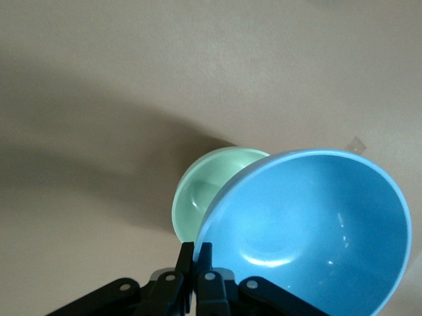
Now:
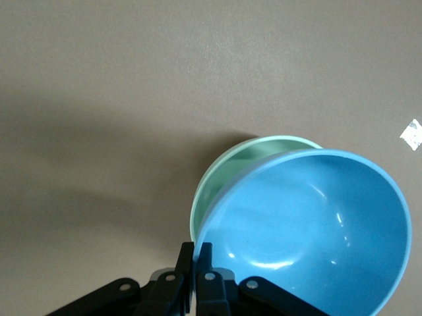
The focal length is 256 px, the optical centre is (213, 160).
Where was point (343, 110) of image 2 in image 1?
[299, 125]
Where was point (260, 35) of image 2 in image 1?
[236, 63]
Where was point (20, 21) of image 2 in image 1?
[44, 42]
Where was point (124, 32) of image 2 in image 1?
[127, 55]
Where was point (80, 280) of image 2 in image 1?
[79, 249]
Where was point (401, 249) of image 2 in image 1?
moved
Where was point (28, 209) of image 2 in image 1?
[40, 191]
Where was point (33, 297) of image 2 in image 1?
[40, 261]
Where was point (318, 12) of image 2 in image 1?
[284, 49]
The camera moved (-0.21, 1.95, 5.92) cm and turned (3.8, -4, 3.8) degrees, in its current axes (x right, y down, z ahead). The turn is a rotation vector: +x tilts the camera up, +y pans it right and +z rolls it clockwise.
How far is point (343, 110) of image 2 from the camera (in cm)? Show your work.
In image 1: (299, 125)
Lens distortion: small
With the camera's turn undone = (299, 125) rotated by (-3.8, 4, -3.8) degrees = (317, 135)
Shift in x = 317 - 343 = -26 px
Pixels from centre = 317 - 213 = 104 px
Depth = (focal length * move right - pixels from centre * move ahead) / shift = (256 * (-0.21) - 104 * 5.92) / (-26) = (-53.76 - 615.68) / (-26) = -669.44 / (-26) = 25.7 cm
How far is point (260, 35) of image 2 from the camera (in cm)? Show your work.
In image 1: (236, 63)
Lens distortion: small
With the camera's turn undone = (236, 63) rotated by (-3.8, 4, -3.8) degrees = (248, 79)
Shift in y = 79 - 35 = 44 px
Pixels from centre = 79 - 160 = -81 px
Depth = (focal length * move down - pixels from centre * move ahead) / shift = (256 * 1.95 - (-81) * 5.92) / 44 = (499.2 - (-479.52)) / 44 = 978.72 / 44 = 22.2 cm
